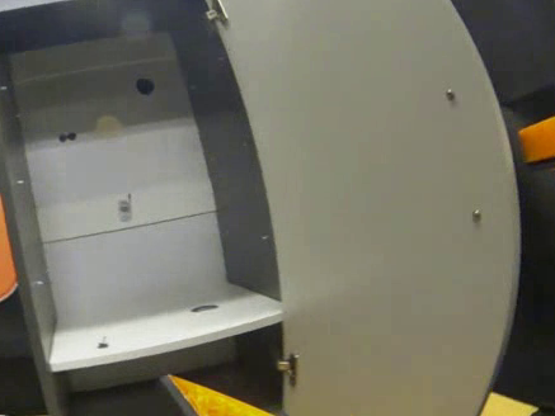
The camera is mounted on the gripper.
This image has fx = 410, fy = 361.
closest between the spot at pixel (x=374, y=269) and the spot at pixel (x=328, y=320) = The spot at pixel (x=374, y=269).
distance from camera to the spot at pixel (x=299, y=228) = 21 inches.
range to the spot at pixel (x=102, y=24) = 25 inches.
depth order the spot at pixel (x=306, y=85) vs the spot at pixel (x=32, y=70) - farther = The spot at pixel (x=32, y=70).
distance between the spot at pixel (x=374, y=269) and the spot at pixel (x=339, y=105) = 7 inches.
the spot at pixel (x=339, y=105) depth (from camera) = 17 inches.
